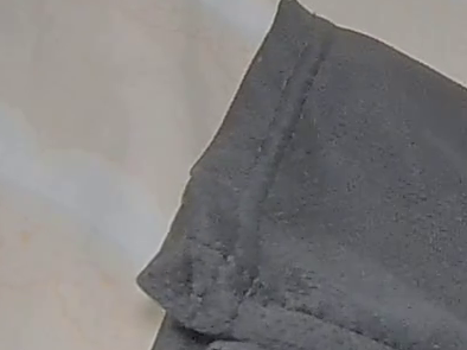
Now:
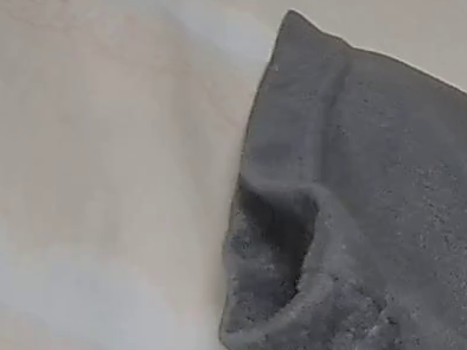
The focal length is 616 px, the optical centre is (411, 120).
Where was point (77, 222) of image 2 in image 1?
[91, 136]
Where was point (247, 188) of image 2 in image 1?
[233, 129]
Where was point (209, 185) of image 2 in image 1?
[204, 122]
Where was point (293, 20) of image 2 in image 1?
[288, 2]
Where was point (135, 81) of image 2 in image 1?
[151, 35]
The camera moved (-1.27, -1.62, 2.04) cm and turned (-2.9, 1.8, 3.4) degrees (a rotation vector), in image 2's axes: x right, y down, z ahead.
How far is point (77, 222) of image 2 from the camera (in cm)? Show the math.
Match in image 1: (91, 136)
Lens distortion: too large to triangulate
Depth ≈ 9.7 cm
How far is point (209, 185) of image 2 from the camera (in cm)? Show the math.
Match in image 1: (204, 122)
Lens distortion: too large to triangulate
Depth ≈ 11.5 cm
